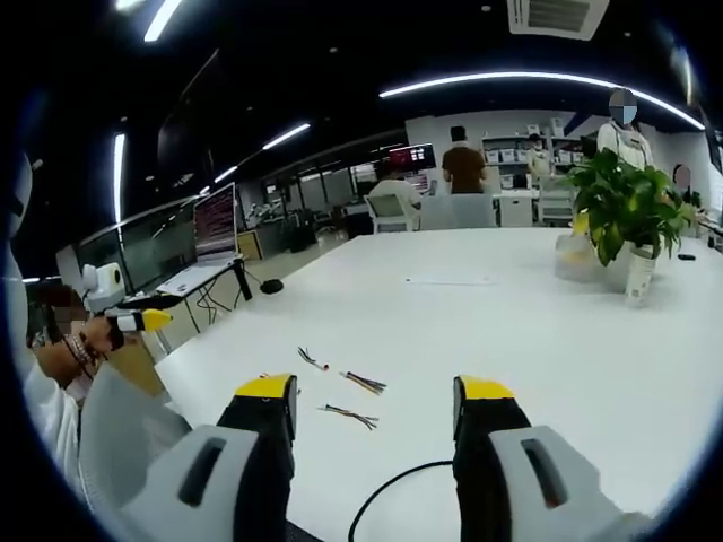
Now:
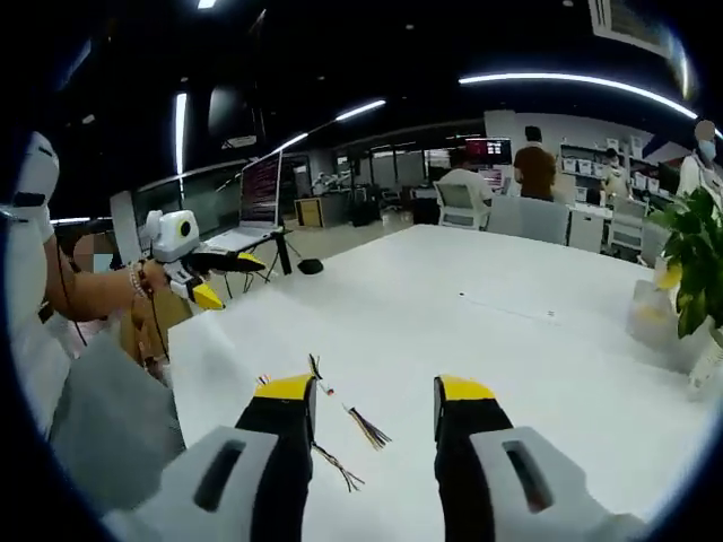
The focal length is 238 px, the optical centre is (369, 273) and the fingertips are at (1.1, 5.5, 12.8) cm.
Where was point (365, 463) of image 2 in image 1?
[372, 407]
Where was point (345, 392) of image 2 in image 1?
[338, 364]
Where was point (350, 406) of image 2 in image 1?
[346, 371]
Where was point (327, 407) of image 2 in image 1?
[326, 378]
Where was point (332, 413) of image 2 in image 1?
[331, 382]
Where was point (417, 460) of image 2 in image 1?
[415, 400]
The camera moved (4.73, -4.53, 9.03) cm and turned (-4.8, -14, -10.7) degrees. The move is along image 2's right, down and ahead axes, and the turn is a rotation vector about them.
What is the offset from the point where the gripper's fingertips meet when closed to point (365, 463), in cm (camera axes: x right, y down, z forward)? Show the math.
Same point in image 1: (372, 407)
Lens distortion: too large to triangulate
Depth ≈ 19.5 cm
Right of the camera ≈ -0.5 cm
Down from the camera ≈ 20.3 cm
Offset = (right, down, depth) - fingertips = (-0.5, 20.3, 19.5) - (1.1, 5.5, 12.8) = (-1.6, 14.8, 6.7) cm
Would the fingertips close on that exact spot? no
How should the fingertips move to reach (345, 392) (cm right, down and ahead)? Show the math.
Same point in image 1: (338, 364)
Lens distortion: too large to triangulate
Depth ≈ 29.7 cm
Right of the camera ≈ -3.4 cm
Down from the camera ≈ 16.3 cm
Offset = (right, down, depth) - fingertips = (-3.4, 16.3, 29.7) - (1.1, 5.5, 12.8) = (-4.5, 10.8, 16.9) cm
Would the fingertips close on that exact spot? no
